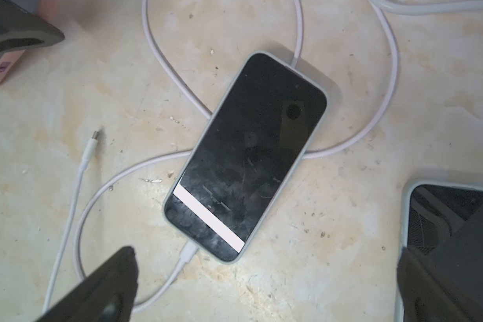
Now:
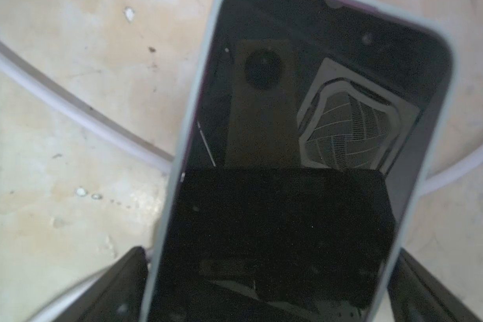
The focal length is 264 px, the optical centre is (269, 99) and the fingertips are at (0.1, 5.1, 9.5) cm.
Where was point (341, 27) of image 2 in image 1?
[288, 79]
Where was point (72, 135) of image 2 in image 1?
[175, 93]
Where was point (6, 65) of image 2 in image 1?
[160, 58]
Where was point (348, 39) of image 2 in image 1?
[289, 84]
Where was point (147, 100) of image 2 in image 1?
[209, 87]
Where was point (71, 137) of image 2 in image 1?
[174, 94]
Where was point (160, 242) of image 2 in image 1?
[197, 145]
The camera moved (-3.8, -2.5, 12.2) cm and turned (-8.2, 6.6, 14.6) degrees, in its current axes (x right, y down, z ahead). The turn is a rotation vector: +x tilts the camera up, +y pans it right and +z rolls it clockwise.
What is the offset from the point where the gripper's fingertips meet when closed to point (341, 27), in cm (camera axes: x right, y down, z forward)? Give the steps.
Same point in image 1: (288, 79)
Lens distortion: small
With the camera's turn undone = (288, 79) rotated by (8.2, -6.6, -14.6) degrees = (247, 40)
Parallax in x = 247 - 341 = -94 px
Pixels from centre = 247 - 269 = -22 px
Depth = (focal length · move right - pixels from centre · move ahead) / parallax = (264 · (-3.8) - (-22) · 12.2) / (-94) = (-1003.2 - (-268.4)) / (-94) = -734.8 / (-94) = 7.8 cm
Right of the camera = (x - centre x) · depth / focal length = (341 - 269) · 7.8 / 264 = 2.1 cm
Down from the camera = (y - centre y) · depth / focal length = (27 - 99) · 7.8 / 264 = -2.1 cm
From the fingertips = (right, down, depth) - fingertips = (2.1, -2.1, 7.8) - (0.1, 5.1, 9.5) = (2.0, -7.2, -1.7) cm
Would closing now pinch that exact spot? no
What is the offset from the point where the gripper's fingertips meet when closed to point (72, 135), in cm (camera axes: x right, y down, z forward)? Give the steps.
Same point in image 1: (175, 93)
Lens distortion: small
With the camera's turn undone = (175, 93) rotated by (8.2, -6.6, -14.6) degrees = (135, 83)
Parallax in x = 135 - 72 = 63 px
Pixels from centre = 135 - 269 = -134 px
Depth = (focal length · move right - pixels from centre · move ahead) / parallax = (264 · (-3.8) - (-134) · 12.2) / 63 = (-1003.2 - (-1634.8)) / 63 = 631.6 / 63 = 10.0 cm
Right of the camera = (x - centre x) · depth / focal length = (72 - 269) · 10.0 / 264 = -7.5 cm
Down from the camera = (y - centre y) · depth / focal length = (135 - 99) · 10.0 / 264 = 1.4 cm
From the fingertips = (right, down, depth) - fingertips = (-7.5, 1.4, 10.0) - (0.1, 5.1, 9.5) = (-7.6, -3.7, 0.5) cm
Would closing now pinch that exact spot? no
